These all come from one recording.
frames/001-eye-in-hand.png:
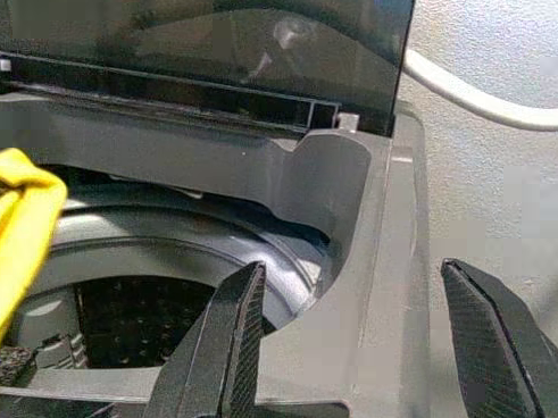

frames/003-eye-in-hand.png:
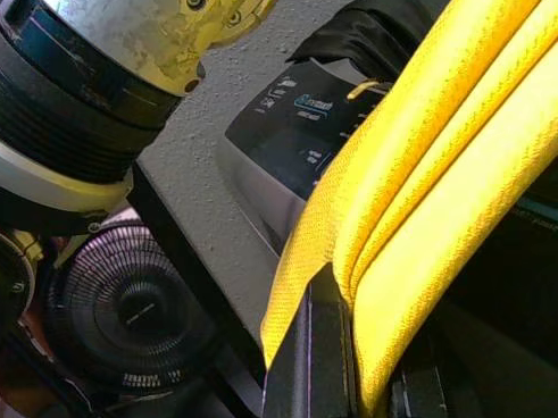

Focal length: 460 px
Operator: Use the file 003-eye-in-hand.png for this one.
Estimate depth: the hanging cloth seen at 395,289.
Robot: 7.0 cm.
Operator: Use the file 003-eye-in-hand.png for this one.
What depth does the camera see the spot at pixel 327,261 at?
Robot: 9.7 cm.
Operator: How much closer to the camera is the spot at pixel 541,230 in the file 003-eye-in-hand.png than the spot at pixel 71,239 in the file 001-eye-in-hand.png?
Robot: 39.1 cm.
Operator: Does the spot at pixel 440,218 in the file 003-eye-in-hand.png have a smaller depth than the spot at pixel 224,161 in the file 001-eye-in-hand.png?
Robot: Yes.
